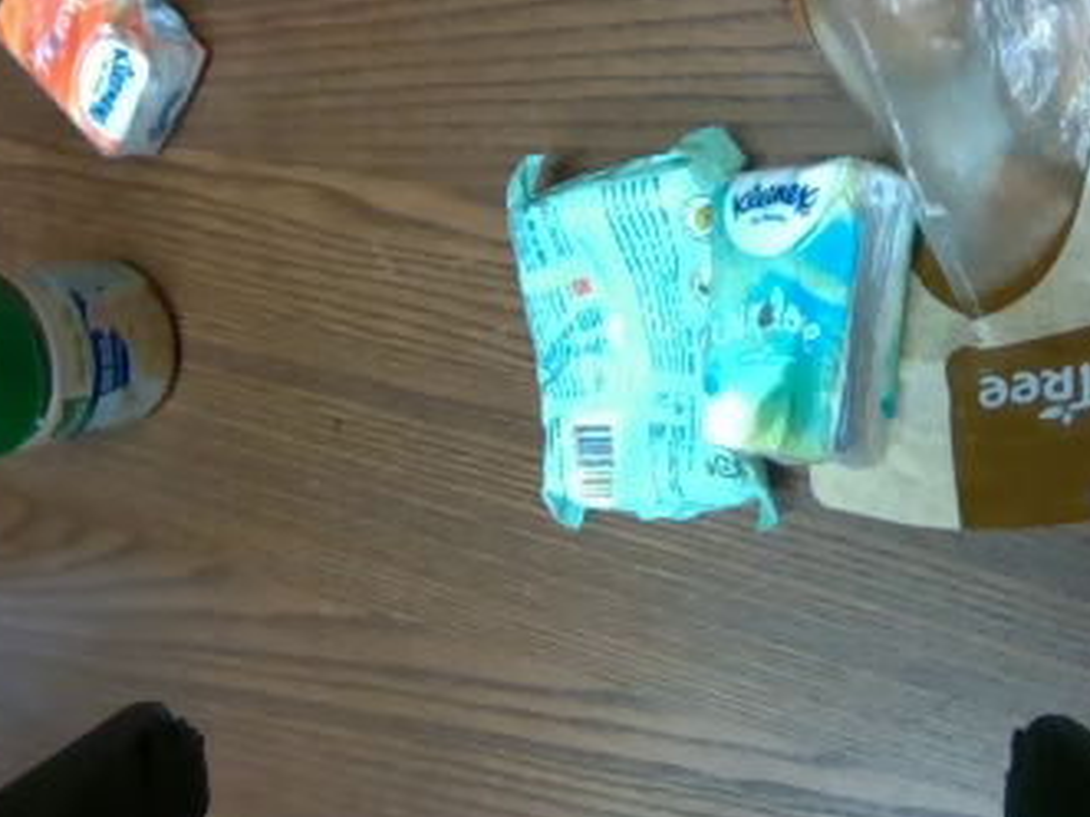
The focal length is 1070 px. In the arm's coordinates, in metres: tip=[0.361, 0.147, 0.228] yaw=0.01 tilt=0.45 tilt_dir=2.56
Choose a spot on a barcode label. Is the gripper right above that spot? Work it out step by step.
Barcode label: pixel (594, 433)
Spot straight below the gripper: (914, 382)
Offset right in the picture ≈ -0.098 m
Offset up in the picture ≈ -0.028 m
Picture right, in the arm's axes = (cos(yaw), sin(yaw)) = (cos(0.01), sin(0.01)) = (1.000, 0.010)
Picture up, in the arm's axes = (-sin(yaw), cos(yaw)) = (-0.010, 1.000)
Move = offset right * picture right + offset up * picture up = -0.098 * (1.000, 0.010) + (-0.028) * (-0.010, 1.000) = (-0.098, -0.029) m
Target = tip + move = (0.361, 0.147) + (-0.098, -0.029) = (0.263, 0.118) m
Length of the move = sqrt((-0.098)^2 + (-0.029)^2) = 0.102 m
Lined up (within 0.02 m)? 0.102 >= 0.02, so no
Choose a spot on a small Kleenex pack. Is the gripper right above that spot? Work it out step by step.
Small Kleenex pack: pixel (815, 242)
Spot straight below the gripper: (914, 382)
Offset right in the picture ≈ -0.024 m
Offset up in the picture ≈ 0.035 m
Picture right, in the arm's axes = (cos(yaw), sin(yaw)) = (cos(0.01), sin(0.01)) = (1.000, 0.010)
Picture up, in the arm's axes = (-sin(yaw), cos(yaw)) = (-0.010, 1.000)
Move = offset right * picture right + offset up * picture up = -0.024 * (1.000, 0.010) + 0.035 * (-0.010, 1.000) = (-0.024, 0.035) m
Target = tip + move = (0.361, 0.147) + (-0.024, 0.035) = (0.337, 0.182) m
Length of the move = sqrt((-0.024)^2 + 0.035^2) = 0.042 m
Lined up (within 0.02 m)? 0.042 >= 0.02, so no
